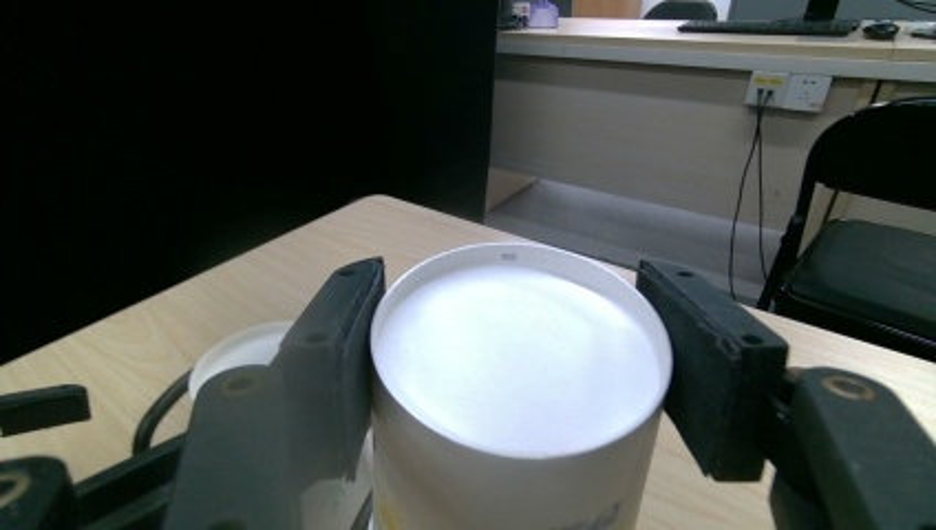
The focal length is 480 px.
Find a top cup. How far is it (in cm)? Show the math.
Pixel: (519, 365)
Edge pixels: (374, 386), (667, 386)
Size in the image = 667 - 374 = 293 px
Actual size ≈ 4.7 cm
Depth = focal length · actual size / size in the image = 480 · 4.7 / 293 = 7.7 cm
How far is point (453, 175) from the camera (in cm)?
141.1
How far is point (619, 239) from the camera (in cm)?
166.2
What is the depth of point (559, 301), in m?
0.093
